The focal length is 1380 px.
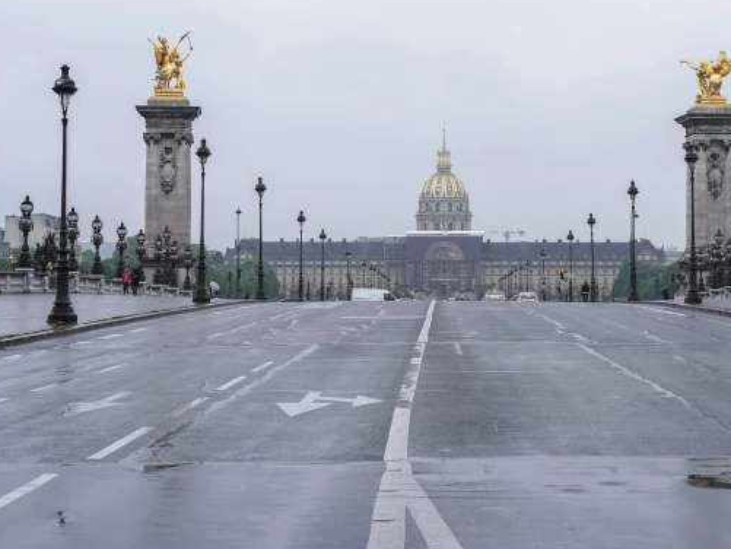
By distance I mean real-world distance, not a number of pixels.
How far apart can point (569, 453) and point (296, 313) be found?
4189 centimetres

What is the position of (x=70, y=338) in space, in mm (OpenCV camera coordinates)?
(-7279, 1565, 34725)

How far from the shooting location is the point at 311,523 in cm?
939

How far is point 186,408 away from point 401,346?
43.3 feet

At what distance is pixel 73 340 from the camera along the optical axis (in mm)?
33424

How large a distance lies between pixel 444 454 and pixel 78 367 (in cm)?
1318

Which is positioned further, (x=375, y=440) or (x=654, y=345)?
(x=654, y=345)

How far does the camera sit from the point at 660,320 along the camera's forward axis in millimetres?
46058

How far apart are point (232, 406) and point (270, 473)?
5.85m

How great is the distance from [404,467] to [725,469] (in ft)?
9.08

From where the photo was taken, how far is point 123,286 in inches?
3010

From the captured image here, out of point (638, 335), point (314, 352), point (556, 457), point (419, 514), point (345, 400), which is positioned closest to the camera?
point (419, 514)

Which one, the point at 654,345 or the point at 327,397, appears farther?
the point at 654,345

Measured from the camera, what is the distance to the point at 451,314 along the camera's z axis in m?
52.3

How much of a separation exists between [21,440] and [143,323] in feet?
97.4

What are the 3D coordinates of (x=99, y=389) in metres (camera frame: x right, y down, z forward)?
(-3.83, 1.65, 20.30)

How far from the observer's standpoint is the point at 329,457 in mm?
12897

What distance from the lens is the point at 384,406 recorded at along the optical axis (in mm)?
17459

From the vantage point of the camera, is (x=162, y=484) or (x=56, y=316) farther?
(x=56, y=316)

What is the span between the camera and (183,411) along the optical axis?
17.1 meters

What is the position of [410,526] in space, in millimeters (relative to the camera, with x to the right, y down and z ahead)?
(301, 1670, 9224)

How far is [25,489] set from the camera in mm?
10991

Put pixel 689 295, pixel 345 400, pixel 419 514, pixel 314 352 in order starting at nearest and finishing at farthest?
pixel 419 514 → pixel 345 400 → pixel 314 352 → pixel 689 295
